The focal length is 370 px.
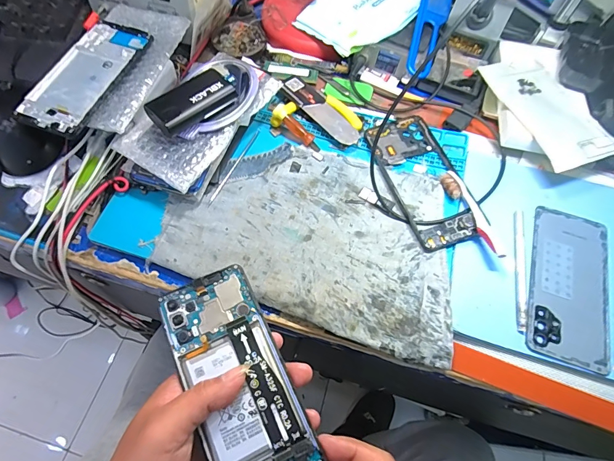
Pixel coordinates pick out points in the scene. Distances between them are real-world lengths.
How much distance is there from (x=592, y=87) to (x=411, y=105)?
19.6 cm

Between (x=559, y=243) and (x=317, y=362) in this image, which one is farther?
(x=317, y=362)

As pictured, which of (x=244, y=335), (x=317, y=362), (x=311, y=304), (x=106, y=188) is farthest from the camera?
(x=317, y=362)

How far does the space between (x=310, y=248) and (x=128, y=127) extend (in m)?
0.22

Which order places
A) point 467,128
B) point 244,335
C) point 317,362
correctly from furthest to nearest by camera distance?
point 317,362 → point 467,128 → point 244,335

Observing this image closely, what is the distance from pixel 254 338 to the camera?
0.27m

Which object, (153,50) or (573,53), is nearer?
(153,50)

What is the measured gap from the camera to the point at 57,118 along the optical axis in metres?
0.34

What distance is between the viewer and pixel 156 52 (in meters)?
0.40

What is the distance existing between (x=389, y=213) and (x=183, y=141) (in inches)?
8.83

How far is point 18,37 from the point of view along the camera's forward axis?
43.2 centimetres

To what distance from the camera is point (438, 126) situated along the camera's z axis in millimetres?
451

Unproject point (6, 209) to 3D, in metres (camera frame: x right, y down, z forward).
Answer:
(-0.309, -0.022, 0.363)

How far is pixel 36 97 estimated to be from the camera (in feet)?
1.18

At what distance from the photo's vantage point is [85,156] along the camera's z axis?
0.39 m

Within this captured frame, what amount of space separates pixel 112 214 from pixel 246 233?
141 mm

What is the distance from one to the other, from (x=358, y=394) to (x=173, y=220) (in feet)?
2.87

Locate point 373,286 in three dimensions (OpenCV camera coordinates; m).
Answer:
(0.062, 0.054, 0.353)

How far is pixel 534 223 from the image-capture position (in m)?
0.39

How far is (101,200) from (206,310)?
0.632 ft

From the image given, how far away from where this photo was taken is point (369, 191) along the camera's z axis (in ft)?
1.32

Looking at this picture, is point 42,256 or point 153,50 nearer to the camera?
point 42,256

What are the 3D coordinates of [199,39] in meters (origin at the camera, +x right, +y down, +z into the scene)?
(-0.135, -0.238, 0.456)
